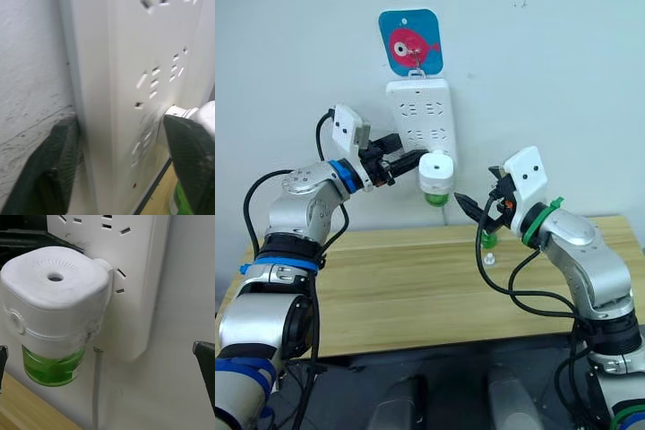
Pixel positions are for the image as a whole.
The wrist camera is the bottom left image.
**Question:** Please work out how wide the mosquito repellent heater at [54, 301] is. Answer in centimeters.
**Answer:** roughly 5.2 cm

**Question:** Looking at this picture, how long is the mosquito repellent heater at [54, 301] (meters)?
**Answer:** roughly 0.084 m

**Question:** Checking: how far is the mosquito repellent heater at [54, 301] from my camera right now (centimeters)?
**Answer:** roughly 11.9 cm

